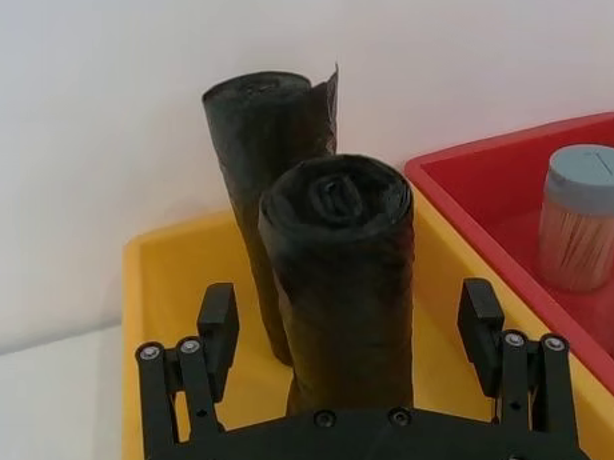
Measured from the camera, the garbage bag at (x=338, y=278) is fifteen centimetres away.
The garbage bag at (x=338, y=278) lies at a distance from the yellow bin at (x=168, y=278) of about twenty-one centimetres.
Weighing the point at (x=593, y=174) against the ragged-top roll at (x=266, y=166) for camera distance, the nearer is the ragged-top roll at (x=266, y=166).
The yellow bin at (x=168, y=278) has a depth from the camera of thirty-three centimetres.
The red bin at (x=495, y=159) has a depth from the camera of thirty-eight centimetres.
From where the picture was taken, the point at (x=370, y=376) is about eighteen centimetres away.
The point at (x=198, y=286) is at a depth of thirty-four centimetres.
